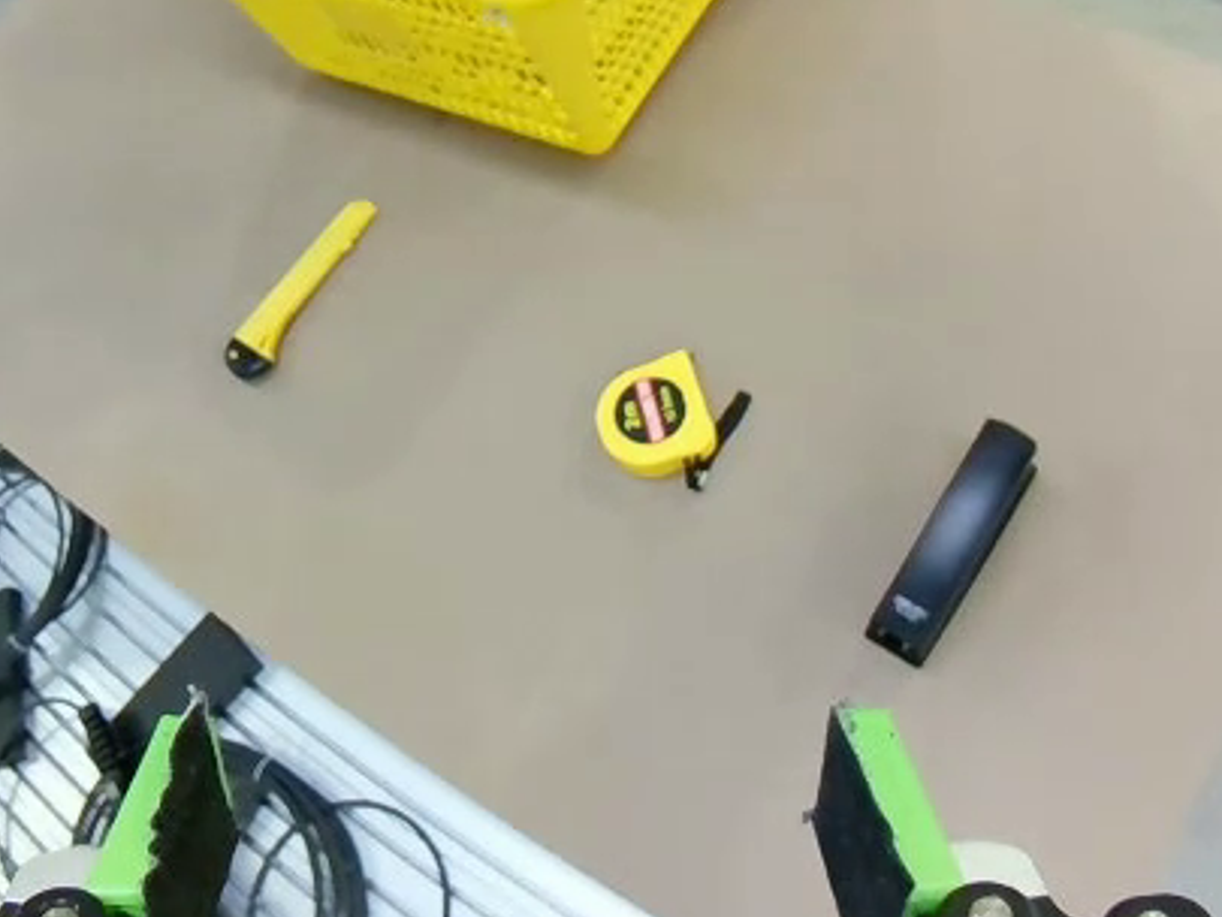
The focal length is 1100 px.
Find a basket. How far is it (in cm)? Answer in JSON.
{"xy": [523, 7], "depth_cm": 52.7}
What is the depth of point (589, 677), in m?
0.559
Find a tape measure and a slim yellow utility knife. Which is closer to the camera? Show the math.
Tape measure: pixel (656, 429), depth ~ 56.1 cm
Slim yellow utility knife: pixel (254, 348), depth ~ 70.3 cm
Compare the depths: 56.1 < 70.3
Answer: tape measure
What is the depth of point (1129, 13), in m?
1.551
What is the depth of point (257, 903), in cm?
62.6
